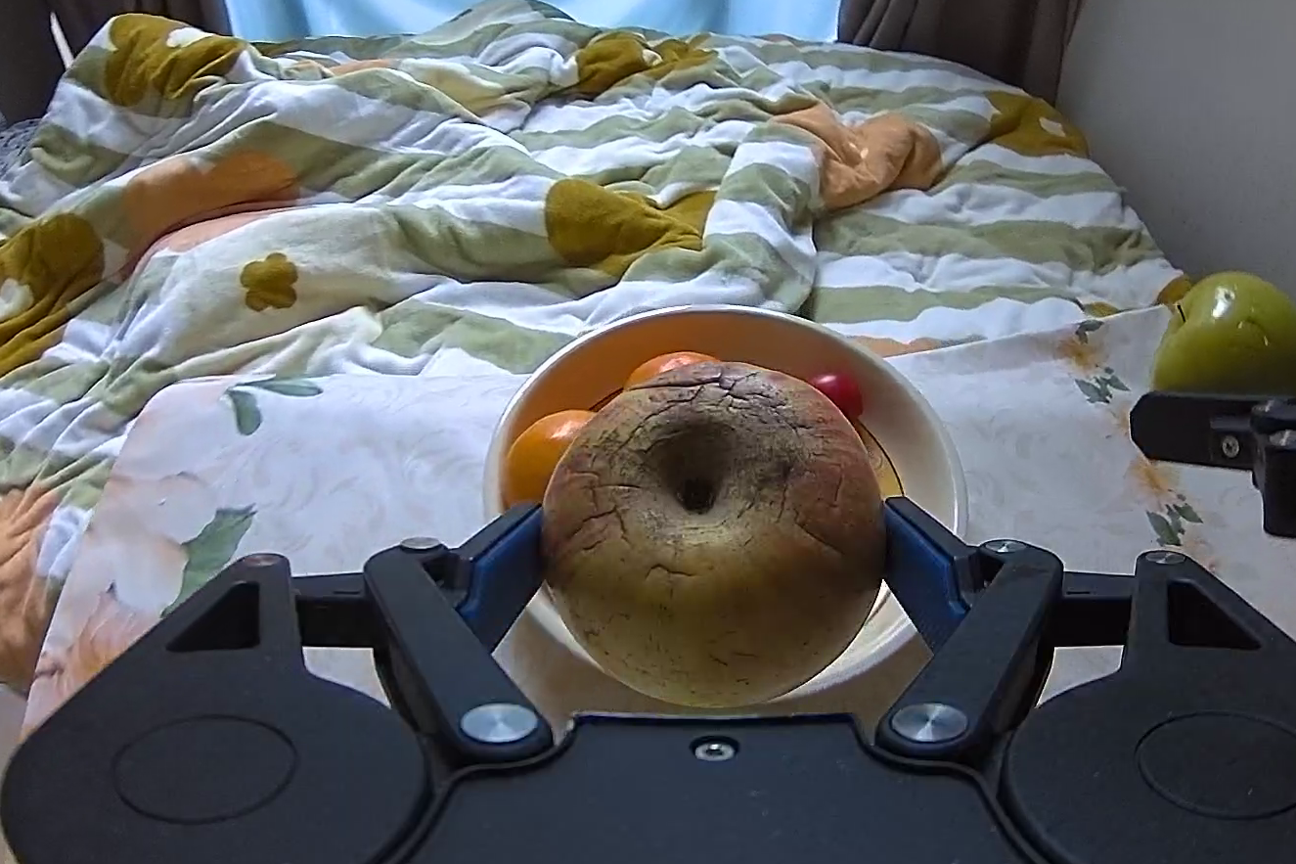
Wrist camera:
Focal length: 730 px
Tell me: is the bowl at [912, 451] closer to or farther from the camera than the green apple at [1238, 337]?

farther

If you use the bowl at [912, 451] as a reference, is the brownish apple at [711, 540] on the left or the right in the photo?

left

Does the bowl at [912, 451] have to move farther from or closer to the camera to get to the brownish apple at [711, 540]?

closer

With the gripper camera view in mind, would the brownish apple at [711, 540] be narrower than 9.7 cm? (yes/no)

yes

Vertically in the image, from the green apple at [1238, 337] to the brownish apple at [711, 540]: up or down?

down

